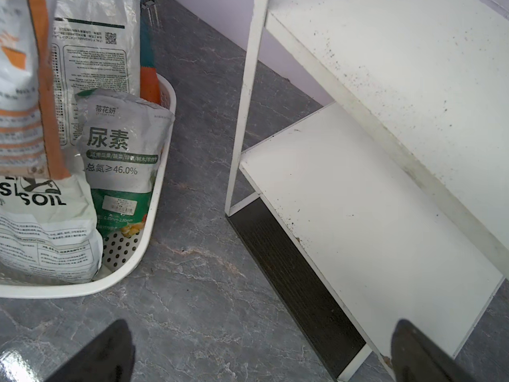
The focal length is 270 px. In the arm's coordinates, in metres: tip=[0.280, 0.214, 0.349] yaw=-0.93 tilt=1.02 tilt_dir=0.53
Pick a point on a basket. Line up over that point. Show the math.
Basket: pixel (39, 288)
Spot straight below the gripper: (215, 354)
Gap right in the image: about -0.205 m
Gap up in the image: about 0.055 m
Image right, in the arm's axes = (cos(yaw), sin(yaw)) = (cos(-0.93), sin(-0.93)) = (0.598, -0.802)
Image up, in the arm's axes = (-sin(yaw), cos(yaw)) = (0.802, 0.598)
Move = gap right * image right + gap up * image up = -0.205 * (0.598, -0.802) + 0.055 * (0.802, 0.598) = (-0.078, 0.197) m
New position = tip + move = (0.280, 0.214) + (-0.078, 0.197) = (0.202, 0.411) m
Length of the move = sqrt((-0.078)^2 + 0.197^2) = 0.212 m
Lined up already (within 0.02 m)? 0.212 >= 0.02, so no
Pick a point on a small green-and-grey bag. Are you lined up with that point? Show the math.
Small green-and-grey bag: pixel (122, 149)
Spot straight below the gripper: (215, 354)
Gap right in the image: about -0.141 m
Gap up in the image: about 0.200 m
Image right, in the arm's axes = (cos(yaw), sin(yaw)) = (cos(-0.93), sin(-0.93)) = (0.598, -0.802)
Image up, in the arm's axes = (-sin(yaw), cos(yaw)) = (0.802, 0.598)
Move = gap right * image right + gap up * image up = -0.141 * (0.598, -0.802) + 0.200 * (0.802, 0.598) = (0.076, 0.233) m
New position = tip + move = (0.280, 0.214) + (0.076, 0.233) = (0.356, 0.447) m
Length of the move = sqrt(0.076^2 + 0.233^2) = 0.245 m
Lined up (within 0.02 m)? 0.245 >= 0.02, so no
